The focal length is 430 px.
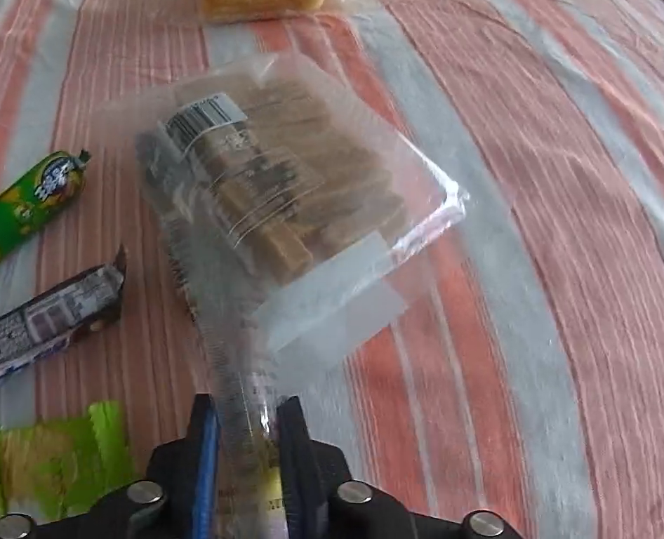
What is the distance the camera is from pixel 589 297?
0.136 m

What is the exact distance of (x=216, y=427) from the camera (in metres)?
0.096

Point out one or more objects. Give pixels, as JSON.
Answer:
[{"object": "long clear-and-black wrapper", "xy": [248, 430]}]

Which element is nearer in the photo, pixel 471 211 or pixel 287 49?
pixel 471 211

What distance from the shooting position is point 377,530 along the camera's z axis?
6.6cm

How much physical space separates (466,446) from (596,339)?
0.206 ft

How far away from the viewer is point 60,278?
0.411 ft

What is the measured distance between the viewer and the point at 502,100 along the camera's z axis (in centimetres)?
17.5

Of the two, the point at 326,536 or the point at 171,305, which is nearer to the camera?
the point at 326,536

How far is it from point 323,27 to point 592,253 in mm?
155

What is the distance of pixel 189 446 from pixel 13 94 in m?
0.203

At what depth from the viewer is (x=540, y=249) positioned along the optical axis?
0.142m

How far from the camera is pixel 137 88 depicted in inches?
6.53

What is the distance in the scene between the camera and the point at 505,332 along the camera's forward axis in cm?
12.8

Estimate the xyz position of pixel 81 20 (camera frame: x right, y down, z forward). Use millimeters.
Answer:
(-139, -154, 195)

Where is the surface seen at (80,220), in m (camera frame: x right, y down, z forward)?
(-0.089, -0.019, 0.135)

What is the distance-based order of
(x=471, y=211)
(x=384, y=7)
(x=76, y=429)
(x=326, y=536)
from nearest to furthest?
(x=326, y=536) → (x=76, y=429) → (x=471, y=211) → (x=384, y=7)

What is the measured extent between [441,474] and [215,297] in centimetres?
8.0
